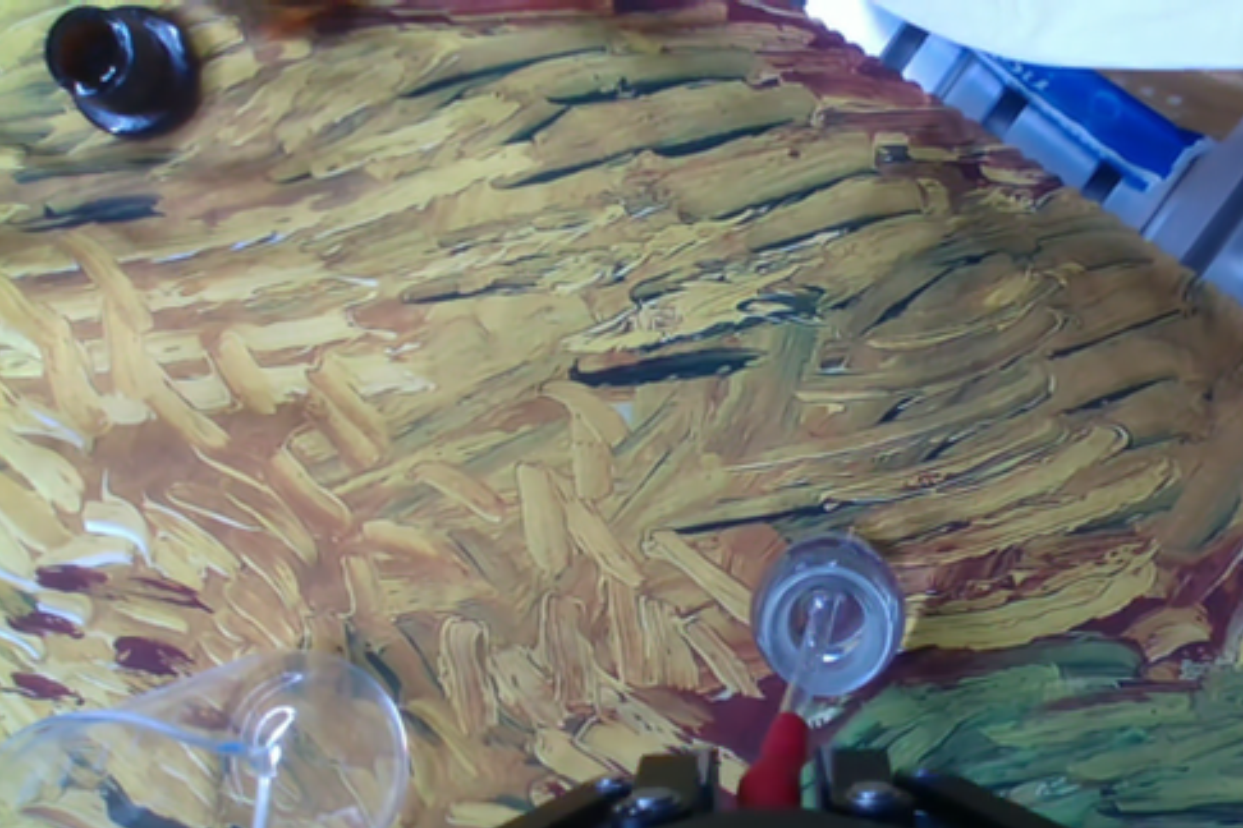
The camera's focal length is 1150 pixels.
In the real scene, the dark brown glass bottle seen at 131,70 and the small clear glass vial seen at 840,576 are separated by 28.8 cm, point to point.
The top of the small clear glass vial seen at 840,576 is 6.7 cm above the tabletop.
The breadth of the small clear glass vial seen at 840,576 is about 4.3 cm.
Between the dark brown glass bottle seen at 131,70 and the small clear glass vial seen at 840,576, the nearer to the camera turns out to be the small clear glass vial.
